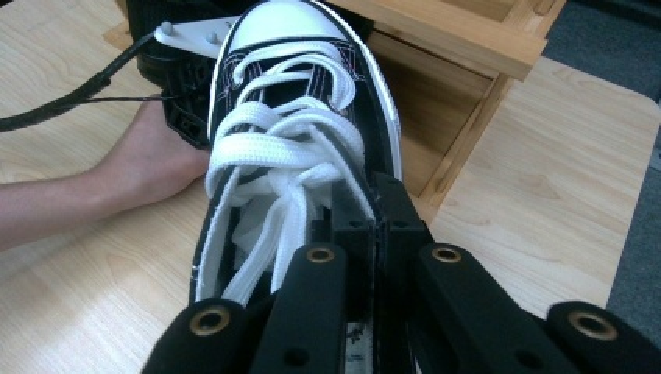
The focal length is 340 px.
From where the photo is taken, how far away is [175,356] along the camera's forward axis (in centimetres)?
5.0

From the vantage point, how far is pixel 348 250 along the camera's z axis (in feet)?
0.265

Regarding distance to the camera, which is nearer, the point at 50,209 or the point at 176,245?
the point at 50,209

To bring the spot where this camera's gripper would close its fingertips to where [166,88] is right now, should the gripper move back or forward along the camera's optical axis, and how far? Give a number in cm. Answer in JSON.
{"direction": "forward", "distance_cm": 14.4}

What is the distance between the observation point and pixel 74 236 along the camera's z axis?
0.311 meters

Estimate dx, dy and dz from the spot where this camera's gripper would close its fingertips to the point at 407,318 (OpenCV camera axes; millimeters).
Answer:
(10, 25, -31)

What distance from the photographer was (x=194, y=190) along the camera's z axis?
331 mm

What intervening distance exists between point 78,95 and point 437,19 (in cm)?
26.9

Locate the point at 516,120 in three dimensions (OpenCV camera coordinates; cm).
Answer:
(20.4, -7.2, 36.8)

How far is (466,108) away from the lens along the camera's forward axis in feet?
1.215

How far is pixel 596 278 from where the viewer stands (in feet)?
0.942

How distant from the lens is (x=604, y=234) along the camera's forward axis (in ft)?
1.002

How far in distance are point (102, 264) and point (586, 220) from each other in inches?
17.40

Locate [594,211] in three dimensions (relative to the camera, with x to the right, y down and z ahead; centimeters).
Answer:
(24.9, 2.3, 31.7)

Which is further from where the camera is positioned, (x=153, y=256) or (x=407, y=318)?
(x=153, y=256)

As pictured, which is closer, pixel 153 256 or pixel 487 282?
pixel 487 282

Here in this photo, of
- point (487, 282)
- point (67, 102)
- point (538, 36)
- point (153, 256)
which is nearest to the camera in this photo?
point (487, 282)

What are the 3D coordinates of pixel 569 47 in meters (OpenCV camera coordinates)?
(0.924, -0.536, 1.294)

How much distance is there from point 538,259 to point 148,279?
0.339m

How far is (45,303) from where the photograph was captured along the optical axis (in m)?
0.282

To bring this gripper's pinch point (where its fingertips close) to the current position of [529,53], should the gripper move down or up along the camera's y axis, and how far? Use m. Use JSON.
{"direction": "up", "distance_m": 0.064}

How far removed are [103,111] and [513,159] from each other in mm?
450

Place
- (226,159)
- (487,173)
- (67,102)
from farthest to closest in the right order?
(487,173) → (67,102) → (226,159)

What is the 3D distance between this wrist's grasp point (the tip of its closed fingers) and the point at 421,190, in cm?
22.3

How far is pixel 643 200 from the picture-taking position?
38.65 inches

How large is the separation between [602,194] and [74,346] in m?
0.485

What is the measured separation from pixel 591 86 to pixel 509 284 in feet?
0.902
